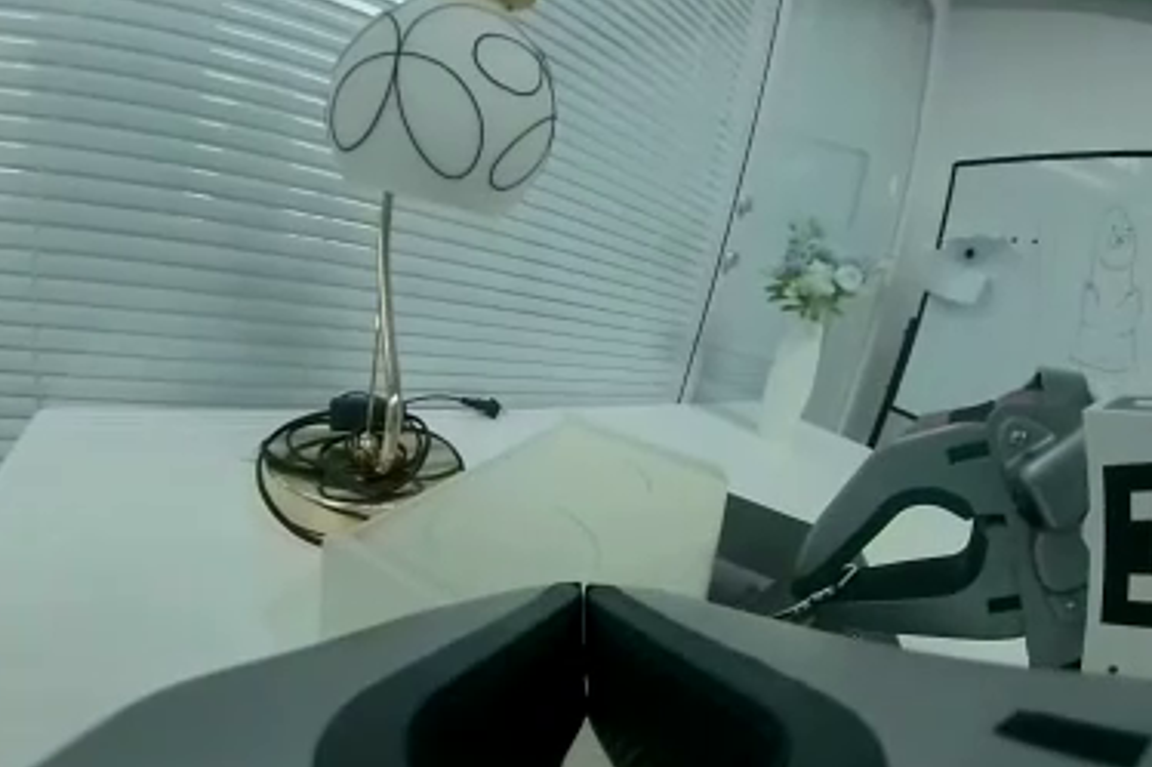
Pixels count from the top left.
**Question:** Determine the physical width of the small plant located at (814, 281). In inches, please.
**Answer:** 4.6in

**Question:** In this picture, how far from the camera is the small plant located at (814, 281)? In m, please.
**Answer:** 0.659m

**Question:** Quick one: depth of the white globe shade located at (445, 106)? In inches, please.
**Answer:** 7.8in

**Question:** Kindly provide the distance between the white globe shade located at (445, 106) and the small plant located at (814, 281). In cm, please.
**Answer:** 61.9cm

